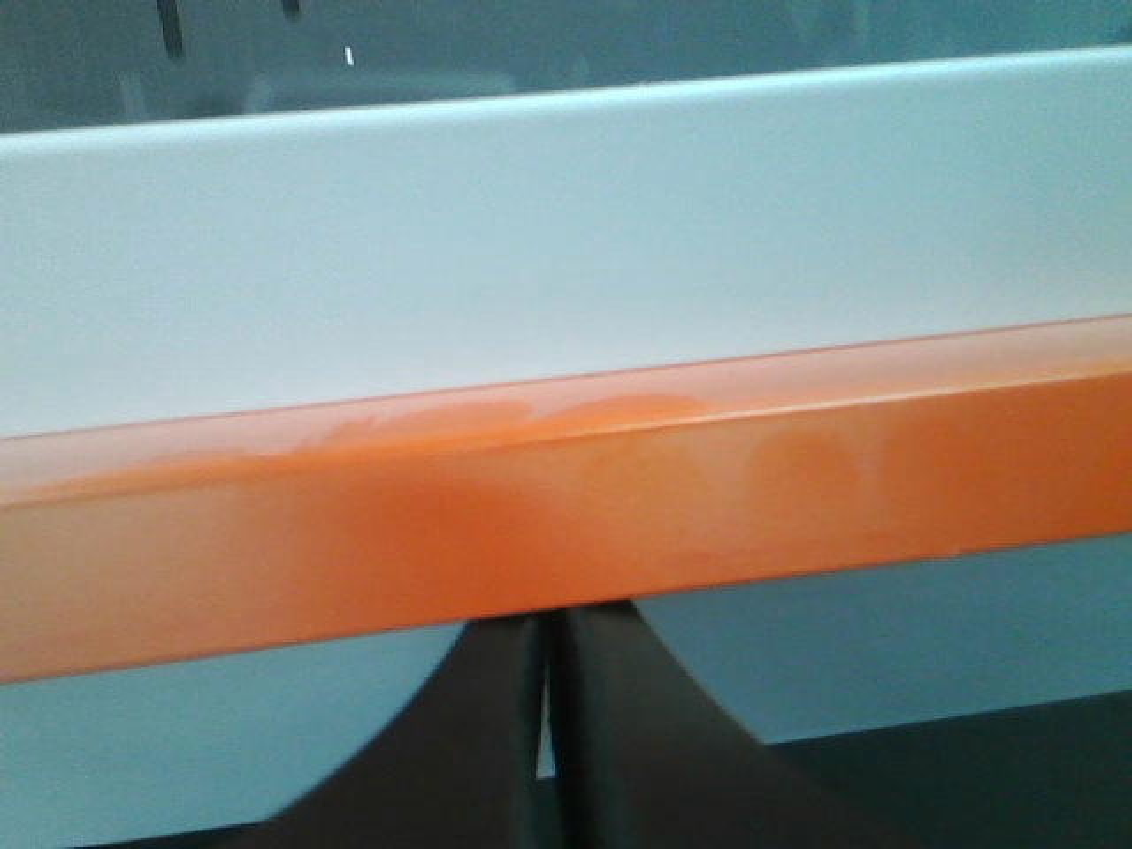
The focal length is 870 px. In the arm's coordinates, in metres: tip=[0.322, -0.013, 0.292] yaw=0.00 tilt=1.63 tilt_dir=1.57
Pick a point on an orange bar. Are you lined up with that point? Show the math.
Orange bar: at (170, 540)
Where the gripper would land if lowered vertically: (546, 602)
Offset right in the image ≈ -0.040 m
Offset up in the image ≈ -0.019 m (as if seen from straight overhead; perspective puts the point's pixel above the landing spot)
Image right, in the arm's axes = (cos(yaw), sin(yaw)) = (cos(0.00), sin(0.00)) = (1.000, 0.000)
Image up, in the arm's axes = (-sin(yaw), cos(yaw)) = (0.000, 1.000)
Move = offset right × image right + offset up × image up = -0.040 × (1.000, 0.000) + (-0.019) × (0.000, 1.000) = (-0.040, -0.019) m
New position = tip + move = (0.322, -0.013) + (-0.040, -0.019) = (0.282, -0.032) m
Length of the move = √((-0.040)² + (-0.019)²) = 0.044 m
Lined up (within 0.02 m)? 0.044 ≥ 0.02, so no
